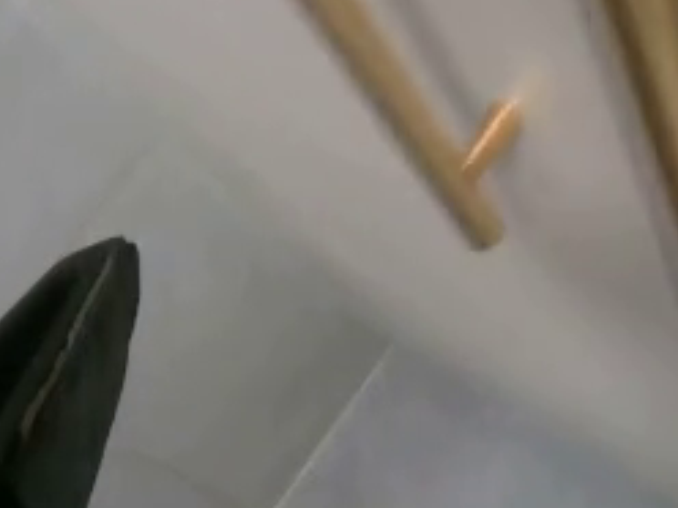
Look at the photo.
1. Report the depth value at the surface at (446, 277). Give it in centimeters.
I'd estimate 49.5 centimeters.
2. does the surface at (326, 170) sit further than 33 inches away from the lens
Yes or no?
no
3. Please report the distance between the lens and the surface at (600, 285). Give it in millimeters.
The camera is 344 millimeters from the surface at (600, 285).
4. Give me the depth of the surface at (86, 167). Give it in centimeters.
Approximately 61.6 centimeters.
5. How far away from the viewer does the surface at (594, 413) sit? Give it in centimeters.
Roughly 55.3 centimeters from the viewpoint.
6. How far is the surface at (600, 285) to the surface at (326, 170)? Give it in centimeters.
~18.1 centimeters
